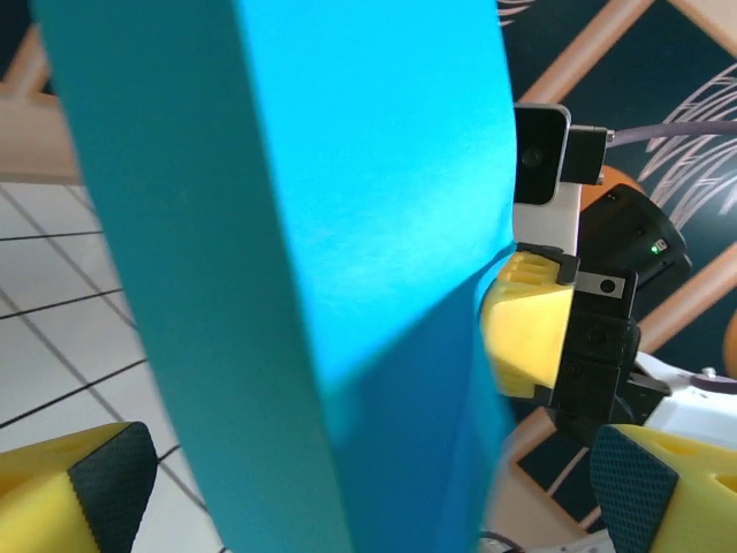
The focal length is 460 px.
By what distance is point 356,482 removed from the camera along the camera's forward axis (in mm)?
87

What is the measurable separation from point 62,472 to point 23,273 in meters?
0.524

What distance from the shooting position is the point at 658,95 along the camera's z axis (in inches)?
24.50

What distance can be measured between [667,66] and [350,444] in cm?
74.6

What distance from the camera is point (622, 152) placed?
0.639m

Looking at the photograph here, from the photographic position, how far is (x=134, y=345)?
1.700 feet

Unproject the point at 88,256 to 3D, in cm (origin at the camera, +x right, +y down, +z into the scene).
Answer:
(-35.2, -2.9, 57.2)

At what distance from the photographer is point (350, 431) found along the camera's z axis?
0.278ft

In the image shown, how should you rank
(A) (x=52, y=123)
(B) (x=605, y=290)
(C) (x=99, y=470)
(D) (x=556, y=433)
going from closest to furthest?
1. (C) (x=99, y=470)
2. (B) (x=605, y=290)
3. (A) (x=52, y=123)
4. (D) (x=556, y=433)

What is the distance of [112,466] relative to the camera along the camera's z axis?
0.079m

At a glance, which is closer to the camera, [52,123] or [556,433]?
[52,123]

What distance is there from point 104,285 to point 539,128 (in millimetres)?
541

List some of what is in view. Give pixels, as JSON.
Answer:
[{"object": "sheet", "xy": [347, 230]}]

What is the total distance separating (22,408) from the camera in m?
0.379

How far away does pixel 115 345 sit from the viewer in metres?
0.499

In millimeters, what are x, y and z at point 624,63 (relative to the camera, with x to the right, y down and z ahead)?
(359, -299, 627)

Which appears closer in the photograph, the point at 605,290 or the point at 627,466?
the point at 627,466

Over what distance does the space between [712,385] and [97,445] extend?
39.6cm
